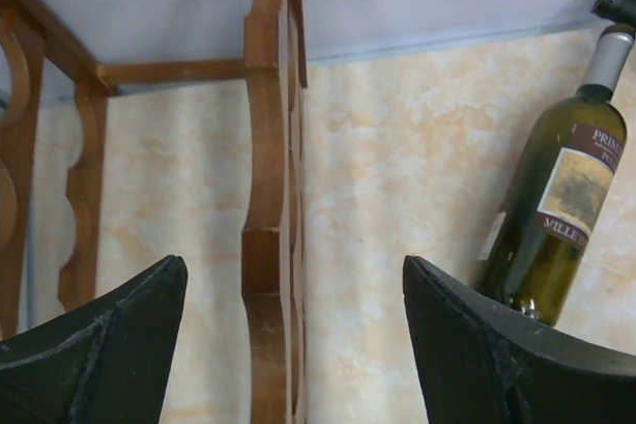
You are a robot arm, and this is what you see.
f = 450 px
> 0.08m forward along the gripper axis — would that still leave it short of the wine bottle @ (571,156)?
Yes.
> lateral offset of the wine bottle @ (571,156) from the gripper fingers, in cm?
22.6 to the right
